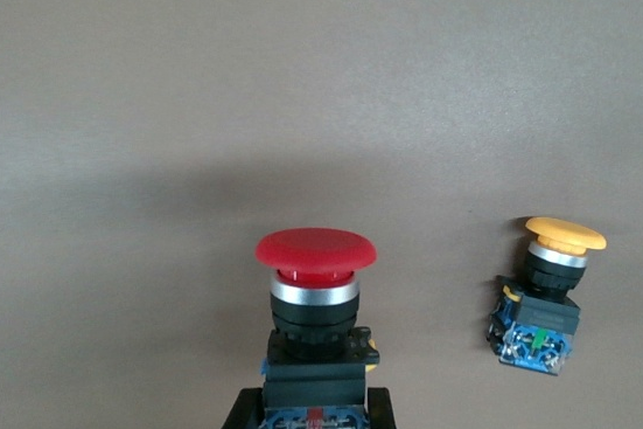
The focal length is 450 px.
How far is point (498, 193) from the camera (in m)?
0.246
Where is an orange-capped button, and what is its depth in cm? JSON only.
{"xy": [545, 298], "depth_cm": 23.3}
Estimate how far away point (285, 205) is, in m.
0.250
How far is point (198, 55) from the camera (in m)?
0.233
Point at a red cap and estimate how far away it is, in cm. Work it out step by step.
Pixel: (315, 251)
Endpoints: (258, 245), (375, 260)
Apparent size = √((375 - 258)² + (260 - 245)²) = 118 px
Real size ≈ 4.0 cm
Depth = focal length × real size / apparent size = 450 × 4.0 / 118 = 15.3 cm
